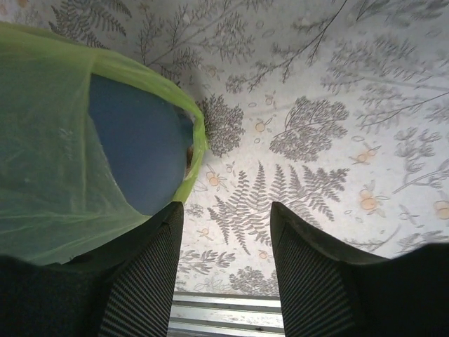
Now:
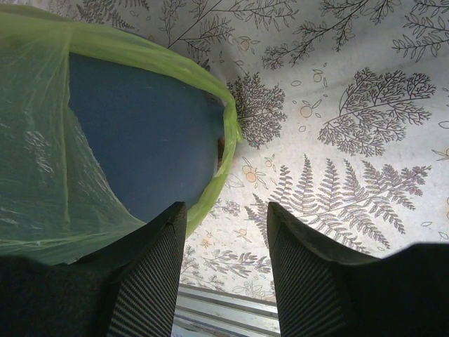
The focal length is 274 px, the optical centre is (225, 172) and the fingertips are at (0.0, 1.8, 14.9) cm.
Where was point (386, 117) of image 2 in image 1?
[318, 132]
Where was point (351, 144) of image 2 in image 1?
[294, 152]
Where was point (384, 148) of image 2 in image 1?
[317, 155]
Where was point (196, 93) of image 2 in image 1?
[171, 109]
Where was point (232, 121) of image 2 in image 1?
[200, 133]
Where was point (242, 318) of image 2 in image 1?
[202, 315]
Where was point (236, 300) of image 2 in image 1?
[197, 297]
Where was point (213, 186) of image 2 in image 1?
[183, 189]
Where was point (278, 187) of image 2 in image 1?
[237, 189]
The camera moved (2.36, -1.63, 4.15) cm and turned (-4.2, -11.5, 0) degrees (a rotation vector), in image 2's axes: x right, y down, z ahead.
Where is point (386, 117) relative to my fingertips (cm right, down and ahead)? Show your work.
Match in image 1: (318, 132)
Lens distortion: small, but the point shifts too little to triangulate reliably
Depth by eye: about 17.8 cm
Right of the camera = (x - centre x) * depth / focal length = (386 - 225) * 17.8 / 274 = 10.5 cm
Down from the camera = (y - centre y) * depth / focal length = (117 - 172) * 17.8 / 274 = -3.6 cm
From the fingertips = (right, down, depth) - fingertips = (10.5, -3.6, 17.8) - (0.0, 1.8, 14.9) = (10.5, -5.4, 2.9) cm
Between the fingers? no
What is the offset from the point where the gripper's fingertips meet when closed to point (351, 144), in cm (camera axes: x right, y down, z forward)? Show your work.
Match in image 1: (294, 152)
Lens distortion: small, but the point shifts too little to triangulate reliably
Depth by eye: about 19.7 cm
Right of the camera = (x - centre x) * depth / focal length = (351 - 225) * 19.7 / 274 = 9.1 cm
Down from the camera = (y - centre y) * depth / focal length = (144 - 172) * 19.7 / 274 = -2.0 cm
From the fingertips = (right, down, depth) - fingertips = (9.1, -2.0, 19.7) - (0.0, 1.8, 14.9) = (9.1, -3.8, 4.8) cm
Between the fingers? no
